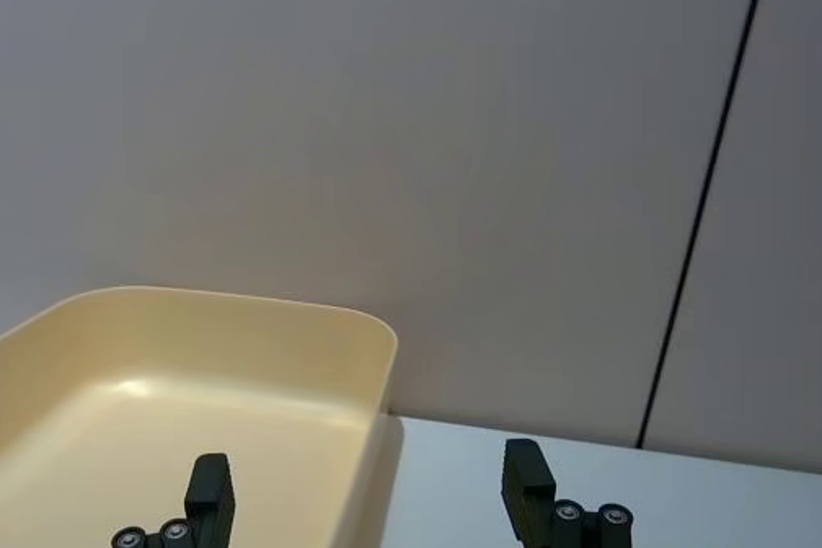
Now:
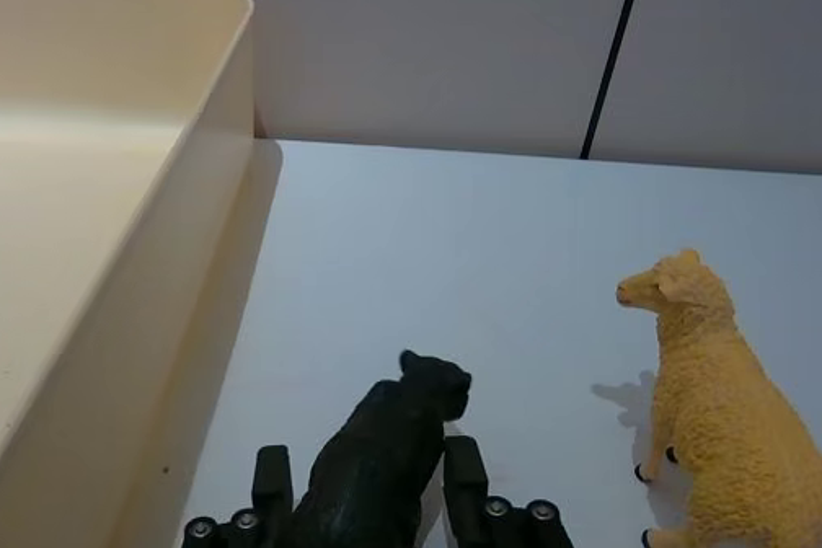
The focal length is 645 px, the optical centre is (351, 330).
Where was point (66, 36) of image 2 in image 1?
[261, 337]
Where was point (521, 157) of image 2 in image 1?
[587, 443]
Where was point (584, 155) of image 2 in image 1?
[639, 444]
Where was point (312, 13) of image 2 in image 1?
[434, 335]
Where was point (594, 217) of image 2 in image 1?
[645, 501]
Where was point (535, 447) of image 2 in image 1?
out of view
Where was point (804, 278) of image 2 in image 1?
out of view
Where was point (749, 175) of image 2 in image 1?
[777, 472]
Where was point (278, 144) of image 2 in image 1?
[400, 420]
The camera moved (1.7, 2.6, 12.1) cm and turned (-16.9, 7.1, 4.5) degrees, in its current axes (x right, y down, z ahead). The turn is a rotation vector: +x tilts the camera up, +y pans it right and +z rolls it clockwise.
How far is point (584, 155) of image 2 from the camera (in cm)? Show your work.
Match in image 1: (639, 444)
Lens distortion: small
Without the rotation = (639, 444) rotated by (16.9, -7.1, -4.5) degrees = (547, 233)
Shift in y = 233 − 155 = 78 px
Pixels from centre = 233 − 330 = -97 px
Depth = (focal length × move down − pixels from centre × move ahead) / shift = (645 × 2.6 − (-97) × 12.1) / 78 = (1677 − (-1173.7)) / 78 = 2850.7 / 78 = 36.5 cm
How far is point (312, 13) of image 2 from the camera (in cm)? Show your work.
Match in image 1: (434, 335)
Lens distortion: small
Without the rotation = (434, 335) rotated by (16.9, -7.1, -4.5) degrees = (347, 137)
Shift in y = 137 − 13 = 124 px
Pixels from centre = 137 − 330 = -193 px
Depth = (focal length × move down − pixels from centre × move ahead) / shift = (645 × 2.6 − (-193) × 12.1) / 124 = (1677 − (-2335.3)) / 124 = 4012.3 / 124 = 32.4 cm
